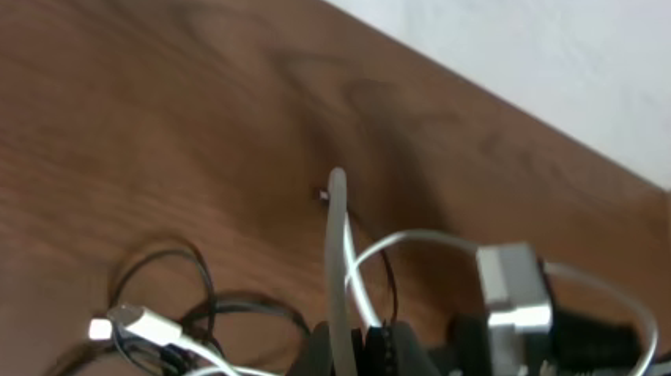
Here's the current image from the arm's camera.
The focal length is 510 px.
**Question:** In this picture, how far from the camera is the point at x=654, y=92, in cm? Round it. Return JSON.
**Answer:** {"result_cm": 70}

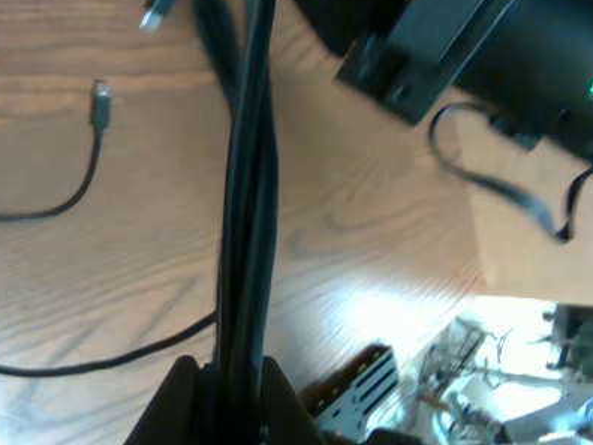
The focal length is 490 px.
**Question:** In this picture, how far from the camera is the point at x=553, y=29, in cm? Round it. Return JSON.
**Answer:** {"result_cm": 14}

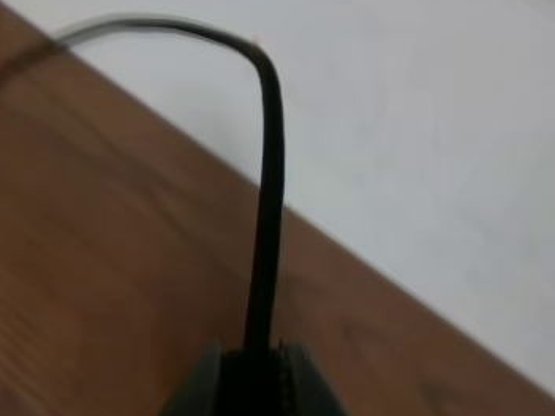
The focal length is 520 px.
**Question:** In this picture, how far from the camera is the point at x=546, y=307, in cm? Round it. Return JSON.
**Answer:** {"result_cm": 57}

